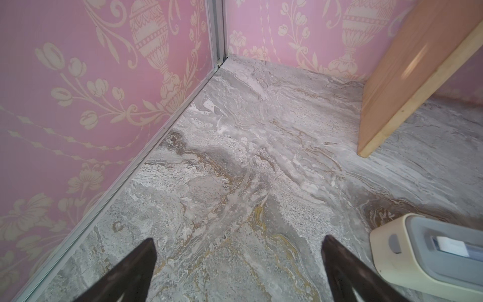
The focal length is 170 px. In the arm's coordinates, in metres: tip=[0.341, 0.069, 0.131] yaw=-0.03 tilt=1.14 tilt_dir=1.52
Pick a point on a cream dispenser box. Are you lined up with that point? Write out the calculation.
Cream dispenser box: pixel (428, 256)
Spot straight below the gripper: (236, 267)
Gap right in the image ≈ 0.165 m
Gap up in the image ≈ 0.001 m
Image right, in the arm's axes = (cos(yaw), sin(yaw)) = (cos(-0.03), sin(-0.03)) = (1.000, -0.030)
Image up, in the arm's axes = (-sin(yaw), cos(yaw)) = (0.030, 1.000)
Move = gap right * image right + gap up * image up = 0.165 * (1.000, -0.030) + 0.001 * (0.030, 1.000) = (0.165, -0.004) m
New position = tip + move = (0.341, 0.069) + (0.165, -0.004) = (0.506, 0.065) m
Distance to move = sqrt(0.165^2 + (-0.004)^2) = 0.165 m
Lined up (within 0.02 m)? 0.165 >= 0.02, so no
